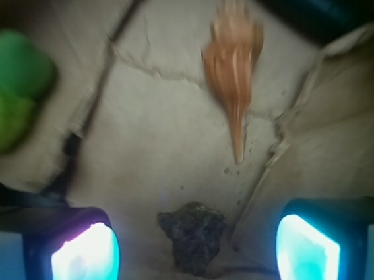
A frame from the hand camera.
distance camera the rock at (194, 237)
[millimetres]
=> Around 101 mm.
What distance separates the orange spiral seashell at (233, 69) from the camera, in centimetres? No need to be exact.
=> The orange spiral seashell at (233, 69) sits about 9 cm away.
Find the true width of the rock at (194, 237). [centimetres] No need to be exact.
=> Best guess: 3 cm.
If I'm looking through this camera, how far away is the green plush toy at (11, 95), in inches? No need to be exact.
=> About 4 in.
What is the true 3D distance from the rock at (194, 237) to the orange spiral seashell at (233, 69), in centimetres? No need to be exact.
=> Around 8 cm.
